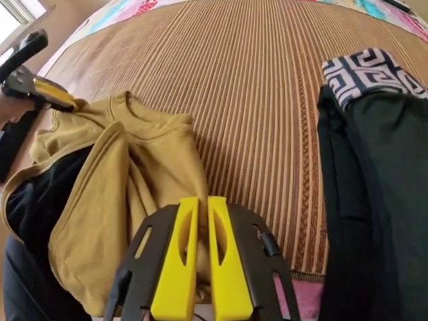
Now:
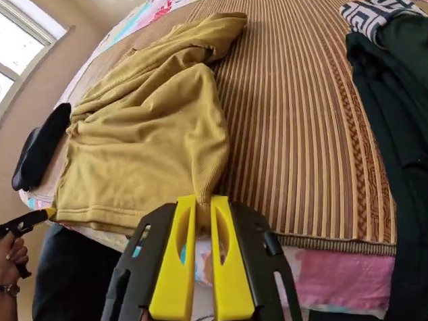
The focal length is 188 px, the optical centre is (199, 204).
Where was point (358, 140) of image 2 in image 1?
moved
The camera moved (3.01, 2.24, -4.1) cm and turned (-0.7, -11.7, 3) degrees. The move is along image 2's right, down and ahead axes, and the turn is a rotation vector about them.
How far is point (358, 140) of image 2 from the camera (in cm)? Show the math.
In image 1: it moved, so can't triangulate
Estimated depth ≈ 16.2 cm
